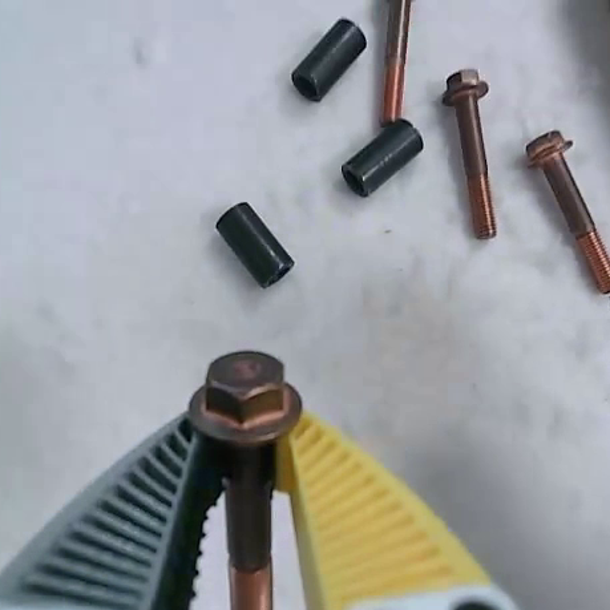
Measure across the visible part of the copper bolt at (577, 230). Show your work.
Real size: about 7.2 cm
Edges: (544, 135), (598, 291)
Apparent size = sqrt((598 - 544)^2 + (291 - 135)^2) = 165 px
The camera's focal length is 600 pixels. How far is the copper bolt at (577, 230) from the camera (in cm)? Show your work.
Depth = focal length * real size / apparent size = 600 * 7.2 / 165 = 26.2 cm
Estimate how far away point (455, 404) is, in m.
0.253
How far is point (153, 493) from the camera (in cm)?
10.0
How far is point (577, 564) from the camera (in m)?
0.239
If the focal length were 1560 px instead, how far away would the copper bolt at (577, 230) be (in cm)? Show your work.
Depth = focal length * real size / apparent size = 1560 * 7.2 / 165 = 68.1 cm
